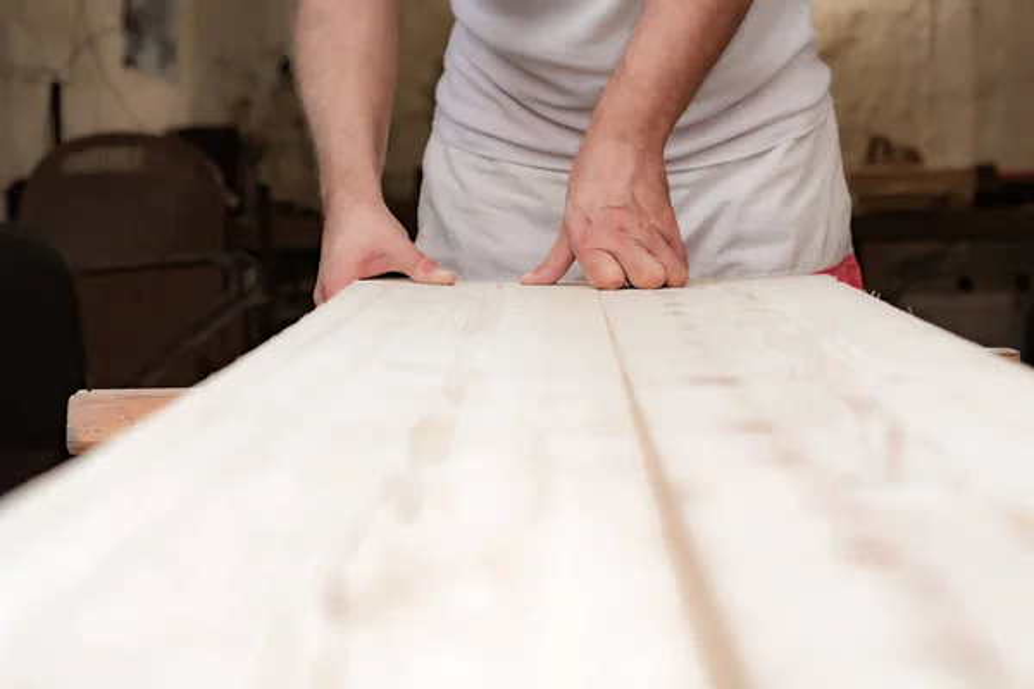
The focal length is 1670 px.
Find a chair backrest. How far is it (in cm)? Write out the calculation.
Position in the image: (126, 200)
Edge pixels: (23, 198), (224, 204)
Span in pixels = sqrt((224 - 23)**2 + (204 - 198)**2) = 201 px
Real span ~ 43.0 cm
Depth = focal length * real span / span in pixels = 1670 * 43.0 / 201 = 357.3 cm
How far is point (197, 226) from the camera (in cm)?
359.5
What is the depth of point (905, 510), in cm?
71.7
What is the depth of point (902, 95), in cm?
449.2
